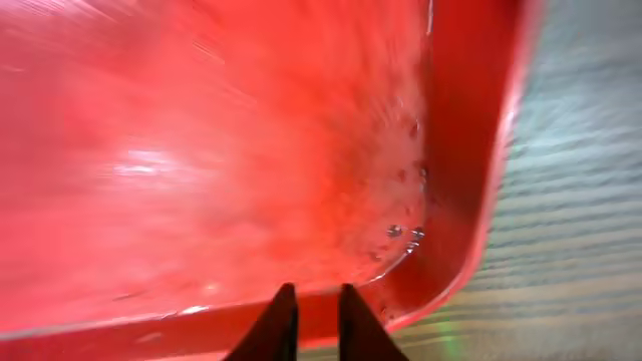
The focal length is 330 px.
How far are the gripper fingertips from the red tray at 147,264?
(1) 61 mm (2) 34 mm
1
